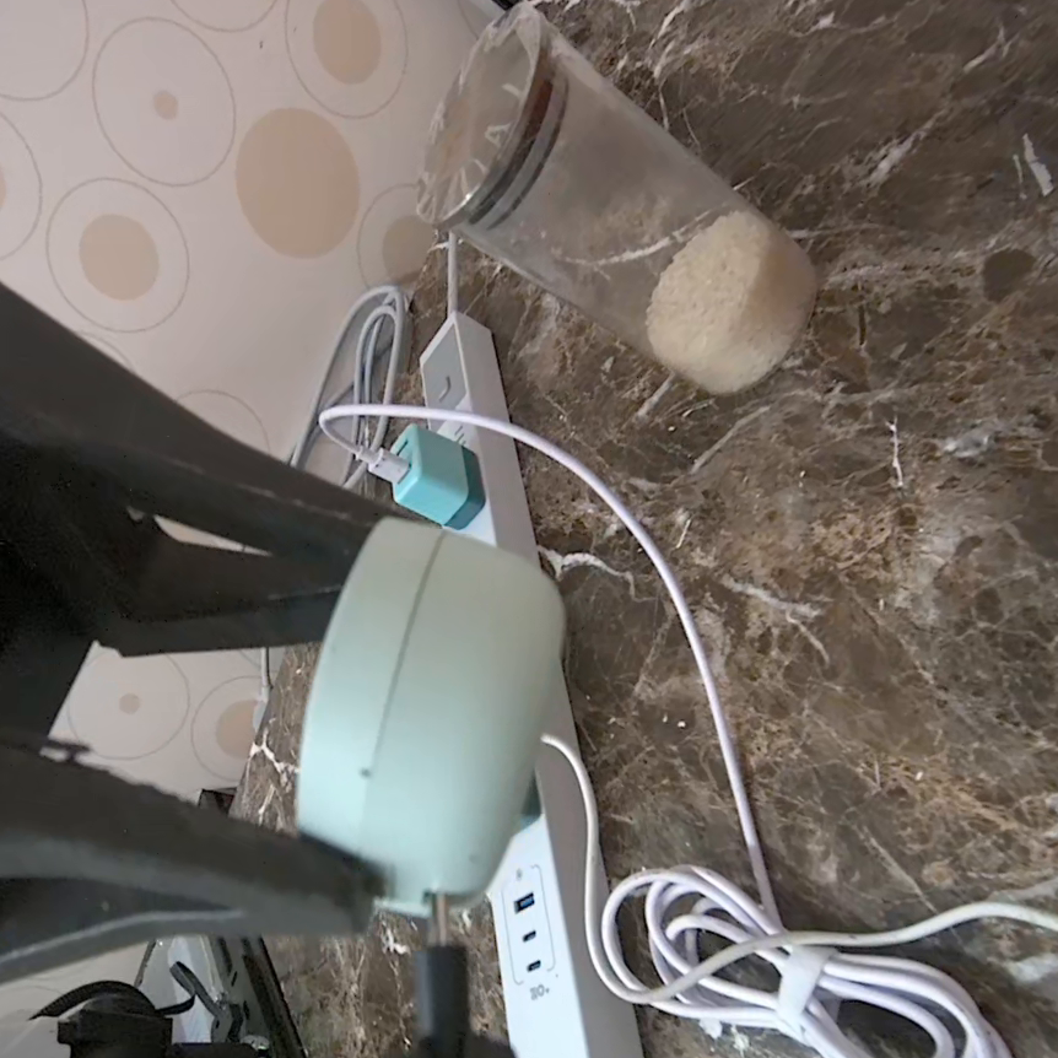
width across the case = 2.5cm
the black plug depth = 9.5cm
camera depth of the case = 8.8cm
